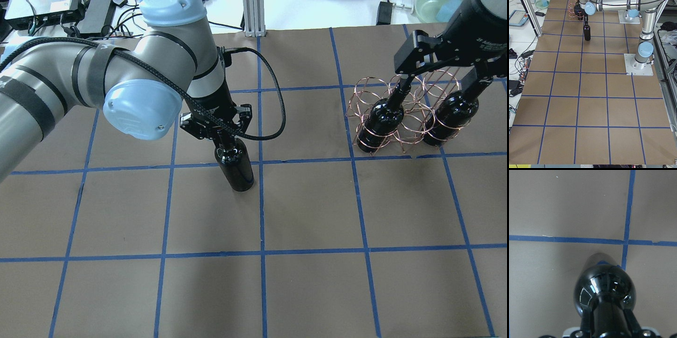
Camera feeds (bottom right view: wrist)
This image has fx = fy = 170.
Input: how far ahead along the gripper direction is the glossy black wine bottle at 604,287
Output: 0.8 inches
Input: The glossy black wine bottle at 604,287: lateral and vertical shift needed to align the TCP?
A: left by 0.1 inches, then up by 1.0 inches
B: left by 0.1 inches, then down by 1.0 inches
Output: A: left by 0.1 inches, then up by 1.0 inches
